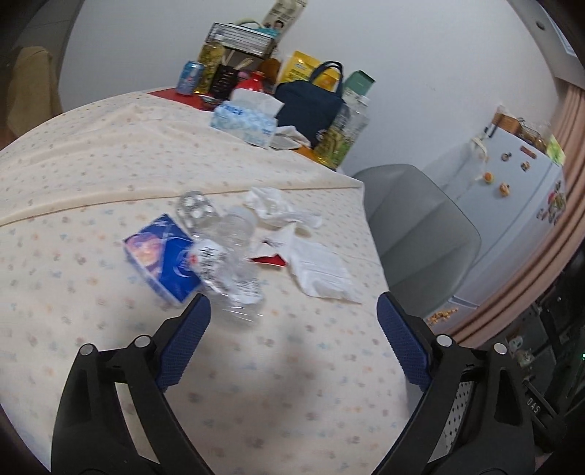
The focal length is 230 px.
Say the depth of the point at <293, 175>. Roughly is fine.
405mm
How big is the depth gap between the point at <208, 108> and the point at <175, 293>? Roughly is fine.
383mm
From the camera's point of view, which is nearer: the point at <242, 371> or the point at <279, 343>?
the point at <242, 371>
Tell me the distance from the viewpoint to the point at <195, 80>. Roughly is fine.
519mm
Tell me the distance from the viewpoint to the point at <334, 212>. Roughly is fine.
413mm
how far is the point at <334, 212> from the point at <208, 108> in real life
Roughly is fine.
459mm
